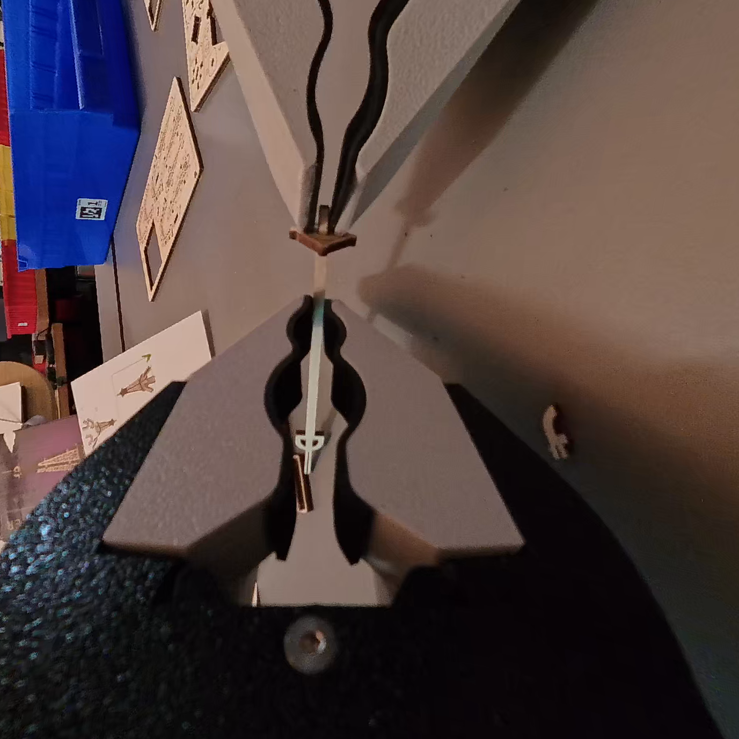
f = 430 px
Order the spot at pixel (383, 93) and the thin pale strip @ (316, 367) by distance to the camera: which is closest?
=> the spot at pixel (383, 93)
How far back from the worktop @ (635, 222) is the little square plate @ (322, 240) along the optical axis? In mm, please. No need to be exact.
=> 22 millimeters
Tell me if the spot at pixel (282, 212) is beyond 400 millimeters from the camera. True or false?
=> false
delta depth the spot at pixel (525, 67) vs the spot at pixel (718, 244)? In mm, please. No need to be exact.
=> 21 millimeters
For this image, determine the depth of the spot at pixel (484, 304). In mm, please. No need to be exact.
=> 121 millimeters
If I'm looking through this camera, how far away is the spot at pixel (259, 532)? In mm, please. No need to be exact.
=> 70 millimeters
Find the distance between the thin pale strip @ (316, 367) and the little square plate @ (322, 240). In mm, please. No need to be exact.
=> 43 millimeters
